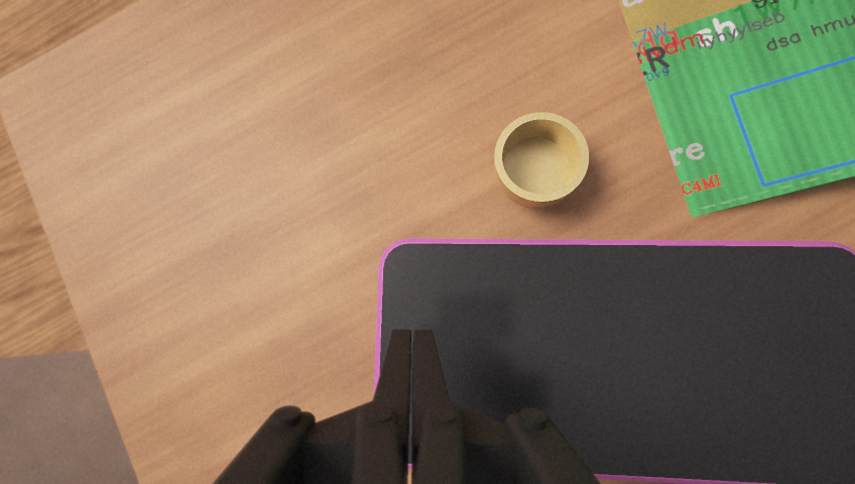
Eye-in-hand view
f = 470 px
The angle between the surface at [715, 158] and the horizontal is 10°.
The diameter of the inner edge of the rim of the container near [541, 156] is 26 mm.
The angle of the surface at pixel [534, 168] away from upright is 90°.
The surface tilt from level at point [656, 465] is 0°.
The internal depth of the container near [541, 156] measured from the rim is 14 mm.
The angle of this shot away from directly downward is 10°.
